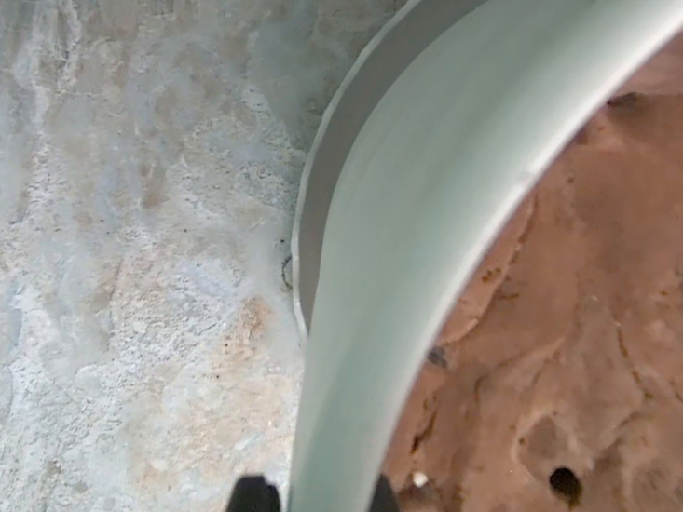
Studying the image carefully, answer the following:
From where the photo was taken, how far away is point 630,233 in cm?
11.0

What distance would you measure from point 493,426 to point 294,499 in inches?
2.10

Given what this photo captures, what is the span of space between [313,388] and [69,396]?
20.5 centimetres

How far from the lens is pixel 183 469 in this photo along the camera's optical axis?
0.266m

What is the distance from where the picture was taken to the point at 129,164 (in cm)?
23.2

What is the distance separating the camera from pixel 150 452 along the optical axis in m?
0.264

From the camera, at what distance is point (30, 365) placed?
254mm

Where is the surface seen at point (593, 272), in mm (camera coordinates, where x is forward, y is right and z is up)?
(113, 43, -2)

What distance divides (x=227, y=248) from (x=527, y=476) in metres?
0.148

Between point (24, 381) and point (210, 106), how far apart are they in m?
0.128

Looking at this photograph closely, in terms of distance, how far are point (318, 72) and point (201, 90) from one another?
4.4 centimetres

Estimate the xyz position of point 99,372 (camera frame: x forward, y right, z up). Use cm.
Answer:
(25.5, -9.7, -4.2)

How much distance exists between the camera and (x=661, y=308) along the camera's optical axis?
0.113 m

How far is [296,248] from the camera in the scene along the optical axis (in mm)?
239

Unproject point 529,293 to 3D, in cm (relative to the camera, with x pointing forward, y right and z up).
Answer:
(11.4, 3.3, -0.5)

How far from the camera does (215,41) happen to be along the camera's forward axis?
0.723ft

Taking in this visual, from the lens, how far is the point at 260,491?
0.299 feet
